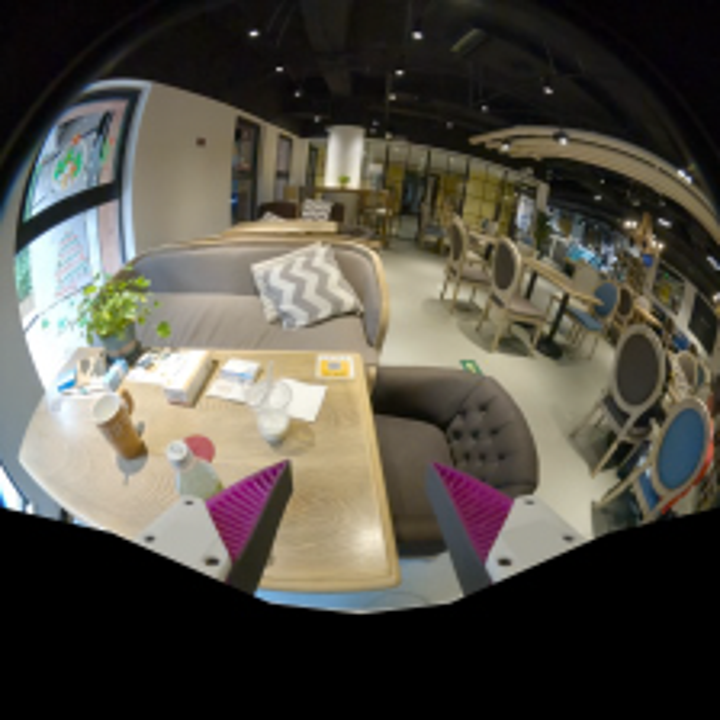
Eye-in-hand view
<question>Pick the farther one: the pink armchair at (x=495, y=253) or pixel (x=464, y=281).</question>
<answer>no pink armchair in view</answer>
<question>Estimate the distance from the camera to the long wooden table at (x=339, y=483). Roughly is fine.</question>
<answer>481 mm</answer>
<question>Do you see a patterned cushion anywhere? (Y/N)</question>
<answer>Y</answer>
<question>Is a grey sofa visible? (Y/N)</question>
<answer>Y</answer>
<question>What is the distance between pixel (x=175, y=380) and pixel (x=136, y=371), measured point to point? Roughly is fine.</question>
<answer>237 mm</answer>
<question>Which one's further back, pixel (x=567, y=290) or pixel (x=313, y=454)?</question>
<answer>pixel (x=567, y=290)</answer>
